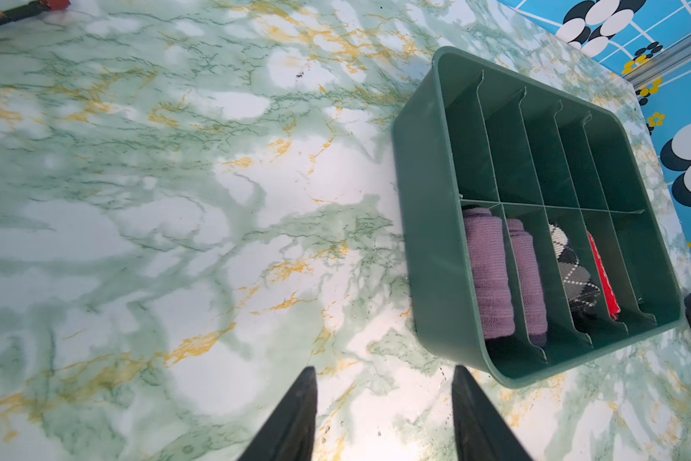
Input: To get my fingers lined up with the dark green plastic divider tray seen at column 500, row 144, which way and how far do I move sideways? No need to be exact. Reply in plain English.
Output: Should be 127 mm right.
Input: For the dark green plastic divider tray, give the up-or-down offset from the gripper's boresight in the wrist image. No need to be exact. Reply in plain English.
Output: About 14 mm up.
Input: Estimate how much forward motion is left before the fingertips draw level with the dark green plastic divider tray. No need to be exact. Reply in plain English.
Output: 239 mm along the approach axis.
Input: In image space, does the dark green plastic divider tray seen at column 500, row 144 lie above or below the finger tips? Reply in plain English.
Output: In the picture, the dark green plastic divider tray seen at column 500, row 144 is above the finger tips.
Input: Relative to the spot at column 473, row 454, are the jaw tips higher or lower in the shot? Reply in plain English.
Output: The jaw tips are higher in the shot.
